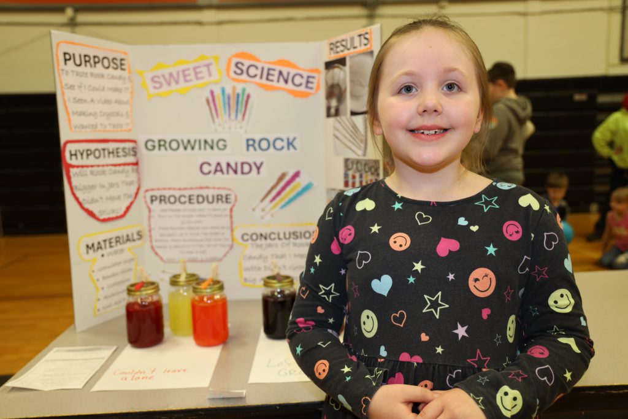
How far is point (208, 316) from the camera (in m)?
1.41
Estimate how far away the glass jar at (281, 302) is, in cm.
144.1
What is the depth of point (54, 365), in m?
1.27
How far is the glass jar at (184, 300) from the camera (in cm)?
150.9
